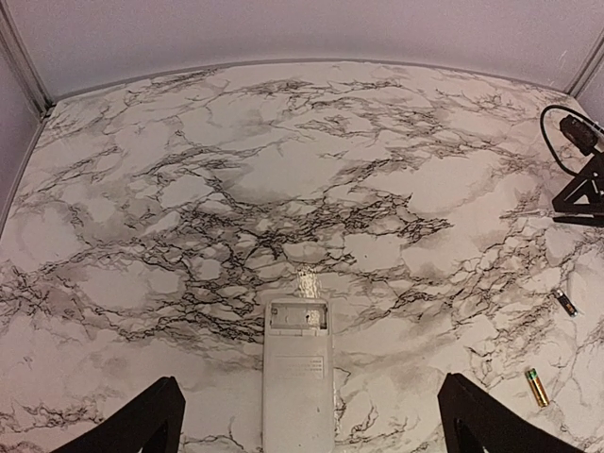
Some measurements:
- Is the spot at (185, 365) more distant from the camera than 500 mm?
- No
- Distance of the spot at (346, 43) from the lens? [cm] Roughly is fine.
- 48 cm
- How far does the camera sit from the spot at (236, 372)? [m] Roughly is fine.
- 0.24 m
